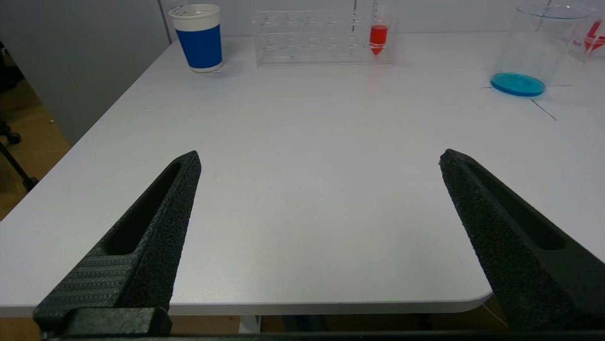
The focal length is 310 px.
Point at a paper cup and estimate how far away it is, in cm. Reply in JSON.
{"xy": [196, 20], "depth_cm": 46.0}
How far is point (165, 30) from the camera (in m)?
0.687
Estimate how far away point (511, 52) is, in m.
0.418
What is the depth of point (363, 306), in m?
0.216
